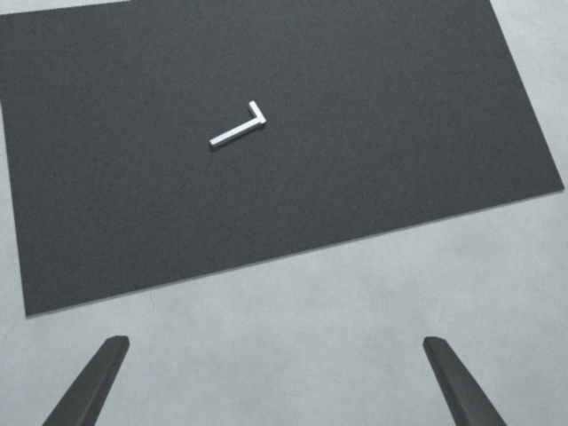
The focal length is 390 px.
Along where the gripper points, the separation between its tips and the hex key at column 241, row 128 is 25.9 centimetres.
In the tool frame, the up-or-down offset from the tool line to point column 216, row 3 is 10.2 centimetres up.
Point column 183, row 379 is located 22.2 centimetres from the end effector's fingertips.
